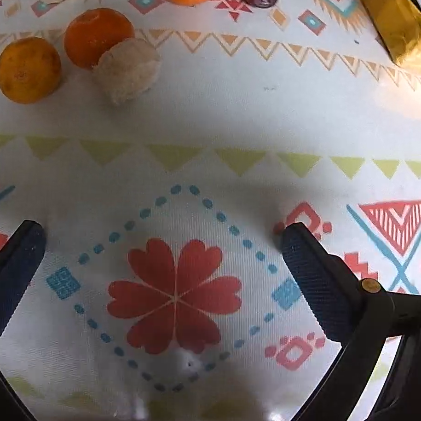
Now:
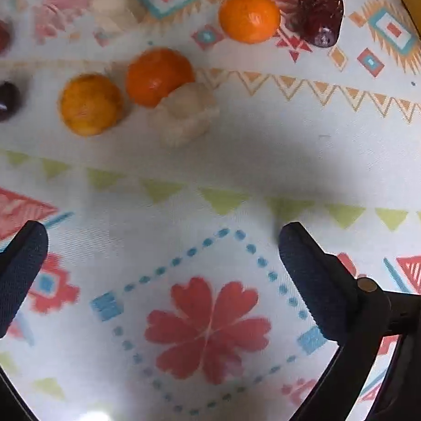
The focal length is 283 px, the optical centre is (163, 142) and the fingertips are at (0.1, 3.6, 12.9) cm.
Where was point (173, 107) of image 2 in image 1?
[114, 64]
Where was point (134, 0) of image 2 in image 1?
out of view
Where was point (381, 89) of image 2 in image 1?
[324, 46]
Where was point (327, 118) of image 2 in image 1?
[271, 72]
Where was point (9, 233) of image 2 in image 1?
out of view
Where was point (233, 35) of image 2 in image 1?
out of view
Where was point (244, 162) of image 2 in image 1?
[191, 116]
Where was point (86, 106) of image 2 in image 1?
[24, 68]
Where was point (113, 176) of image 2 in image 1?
[56, 143]
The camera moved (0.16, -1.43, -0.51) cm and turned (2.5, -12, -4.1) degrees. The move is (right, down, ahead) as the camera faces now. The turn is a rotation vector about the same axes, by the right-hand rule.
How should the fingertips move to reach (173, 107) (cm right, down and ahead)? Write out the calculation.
In image 1: (114, 64)
Lens distortion: too large to triangulate
Estimated depth ≈ 12.2 cm
Right of the camera = (x - centre x) * depth / focal length = (173 - 163) * 12.2 / 283 = 0.4 cm
Down from the camera = (y - centre y) * depth / focal length = (107 - 142) * 12.2 / 283 = -1.5 cm
Offset = (right, down, depth) - fingertips = (0.4, -1.5, 12.2) - (0.1, 3.6, 12.9) = (0.3, -5.1, -0.7) cm
Would the fingertips close on that exact spot? no
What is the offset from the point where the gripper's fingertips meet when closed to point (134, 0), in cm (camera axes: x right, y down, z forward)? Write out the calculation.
In image 1: out of view, so can't triangulate
Estimated depth ≈ 17.6 cm
Right of the camera ≈ -2.0 cm
Down from the camera ≈ -9.7 cm
Offset = (right, down, depth) - fingertips = (-2.0, -9.7, 17.6) - (0.1, 3.6, 12.9) = (-2.1, -13.3, 4.7) cm
Would the fingertips close on that exact spot? no
